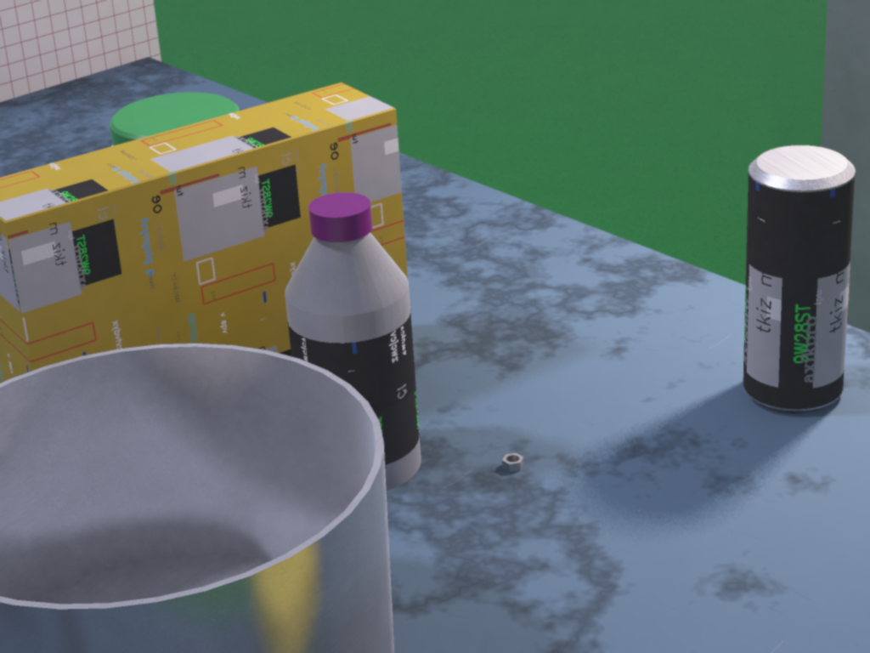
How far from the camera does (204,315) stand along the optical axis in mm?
932

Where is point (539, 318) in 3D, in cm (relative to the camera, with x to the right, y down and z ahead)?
(6.2, -0.5, 106.8)

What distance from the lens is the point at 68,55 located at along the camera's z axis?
1.49m

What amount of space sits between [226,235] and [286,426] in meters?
0.15

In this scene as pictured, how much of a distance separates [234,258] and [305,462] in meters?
0.16

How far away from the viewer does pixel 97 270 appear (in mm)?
887

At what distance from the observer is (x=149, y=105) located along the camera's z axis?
1041 mm

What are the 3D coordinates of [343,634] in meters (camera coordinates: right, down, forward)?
(-0.036, 0.120, 0.700)

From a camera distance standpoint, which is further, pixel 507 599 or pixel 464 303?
pixel 464 303

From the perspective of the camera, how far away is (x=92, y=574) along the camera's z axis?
850 mm

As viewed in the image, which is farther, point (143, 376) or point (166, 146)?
point (166, 146)

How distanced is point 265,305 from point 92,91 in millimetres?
582

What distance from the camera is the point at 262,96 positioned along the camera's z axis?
343.1 centimetres

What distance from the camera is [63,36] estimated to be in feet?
4.86

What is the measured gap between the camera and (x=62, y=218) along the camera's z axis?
866mm

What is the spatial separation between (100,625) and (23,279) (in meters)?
0.27
